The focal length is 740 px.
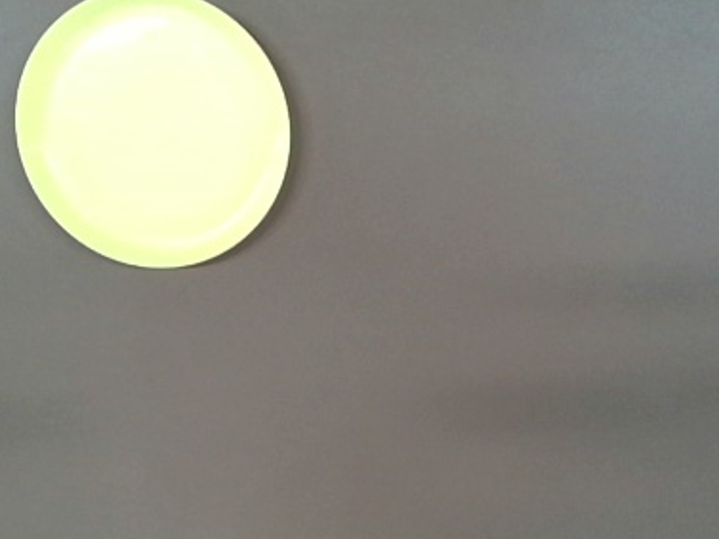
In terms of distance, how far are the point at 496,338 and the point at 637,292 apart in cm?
11.1

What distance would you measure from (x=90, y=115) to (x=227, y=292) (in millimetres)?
154

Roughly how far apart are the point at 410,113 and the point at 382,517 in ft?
1.03

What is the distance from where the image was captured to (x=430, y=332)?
558mm

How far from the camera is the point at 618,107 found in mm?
534

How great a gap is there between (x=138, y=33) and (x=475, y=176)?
0.823 ft

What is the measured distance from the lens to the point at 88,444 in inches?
22.15

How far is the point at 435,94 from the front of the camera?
52.6 cm

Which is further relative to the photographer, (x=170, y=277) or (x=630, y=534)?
(x=630, y=534)

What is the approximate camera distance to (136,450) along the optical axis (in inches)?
22.24

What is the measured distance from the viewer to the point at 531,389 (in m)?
0.57

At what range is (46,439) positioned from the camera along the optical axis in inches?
22.04

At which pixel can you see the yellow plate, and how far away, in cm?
(153,128), 51.7 cm

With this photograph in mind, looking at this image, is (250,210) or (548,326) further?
(548,326)

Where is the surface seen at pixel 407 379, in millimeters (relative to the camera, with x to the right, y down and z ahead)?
(36, 86, 564)

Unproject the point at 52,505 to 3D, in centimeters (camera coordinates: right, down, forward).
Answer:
(-24.7, 19.0, 57.0)

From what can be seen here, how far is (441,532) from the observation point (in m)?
0.59

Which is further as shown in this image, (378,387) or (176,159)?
(378,387)
